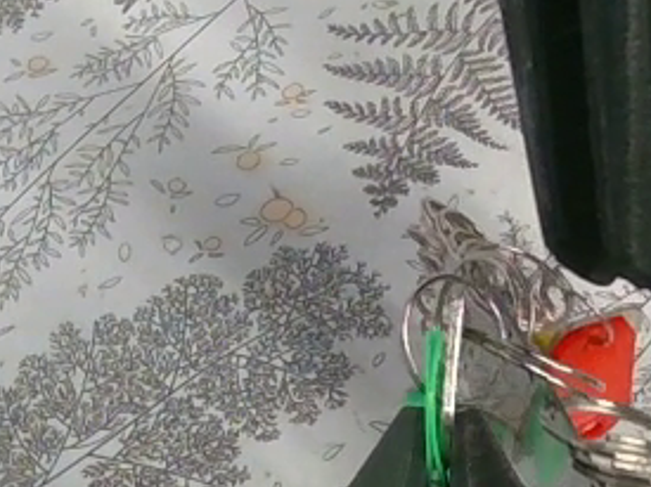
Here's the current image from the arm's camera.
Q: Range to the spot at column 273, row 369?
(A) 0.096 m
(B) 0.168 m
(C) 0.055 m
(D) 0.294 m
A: (D) 0.294 m
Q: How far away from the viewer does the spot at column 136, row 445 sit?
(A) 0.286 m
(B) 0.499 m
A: (A) 0.286 m
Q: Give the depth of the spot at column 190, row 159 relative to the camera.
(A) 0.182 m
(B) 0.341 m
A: (B) 0.341 m
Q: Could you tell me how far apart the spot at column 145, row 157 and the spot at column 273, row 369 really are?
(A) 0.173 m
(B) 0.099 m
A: (B) 0.099 m
